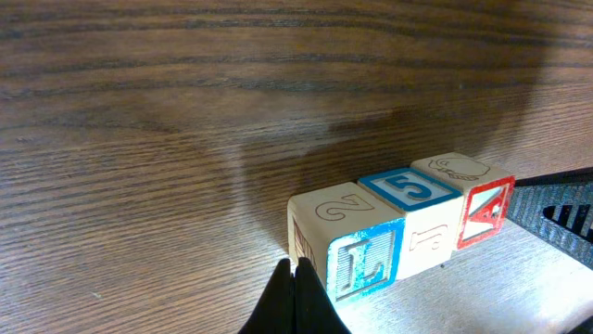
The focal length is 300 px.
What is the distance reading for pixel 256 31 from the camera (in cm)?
9.1

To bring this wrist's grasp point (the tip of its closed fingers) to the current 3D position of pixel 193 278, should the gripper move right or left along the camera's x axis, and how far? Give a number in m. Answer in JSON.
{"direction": "left", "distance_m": 0.038}

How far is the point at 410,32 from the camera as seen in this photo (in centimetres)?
11.5

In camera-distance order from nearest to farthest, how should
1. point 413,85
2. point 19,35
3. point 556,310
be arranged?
point 19,35 < point 413,85 < point 556,310

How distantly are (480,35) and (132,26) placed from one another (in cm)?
13.6

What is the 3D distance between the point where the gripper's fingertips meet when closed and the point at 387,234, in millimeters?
34

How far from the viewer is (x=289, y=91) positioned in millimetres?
102

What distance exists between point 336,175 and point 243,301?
65mm

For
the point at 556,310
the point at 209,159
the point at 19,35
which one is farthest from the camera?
the point at 556,310

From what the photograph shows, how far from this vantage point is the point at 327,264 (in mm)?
94

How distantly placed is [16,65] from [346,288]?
0.109m

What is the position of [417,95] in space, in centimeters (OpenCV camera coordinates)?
(5.1, -3.1, 12.7)

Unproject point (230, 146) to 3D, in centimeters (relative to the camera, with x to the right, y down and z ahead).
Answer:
(-2.2, -0.7, 10.0)

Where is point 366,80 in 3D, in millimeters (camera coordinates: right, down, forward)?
(26, -33, 114)

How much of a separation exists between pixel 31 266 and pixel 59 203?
0.021m

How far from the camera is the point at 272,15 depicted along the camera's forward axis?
0.091 metres

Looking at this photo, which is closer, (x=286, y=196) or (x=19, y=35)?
(x=19, y=35)

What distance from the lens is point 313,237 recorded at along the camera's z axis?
9.9cm

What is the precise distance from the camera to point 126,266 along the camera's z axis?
0.322 feet

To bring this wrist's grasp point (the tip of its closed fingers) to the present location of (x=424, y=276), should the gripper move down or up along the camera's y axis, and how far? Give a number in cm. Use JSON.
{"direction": "down", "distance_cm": 3.2}

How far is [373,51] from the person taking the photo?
11.1 cm

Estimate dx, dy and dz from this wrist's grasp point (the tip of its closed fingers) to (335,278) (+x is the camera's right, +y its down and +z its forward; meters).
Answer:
(0.013, 0.002, 0.002)

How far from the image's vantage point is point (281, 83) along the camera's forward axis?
100 millimetres

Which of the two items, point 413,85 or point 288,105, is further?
point 413,85

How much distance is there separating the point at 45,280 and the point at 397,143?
5.29 inches

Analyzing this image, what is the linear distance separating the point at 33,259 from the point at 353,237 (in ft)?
0.309

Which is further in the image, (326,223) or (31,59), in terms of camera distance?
(326,223)
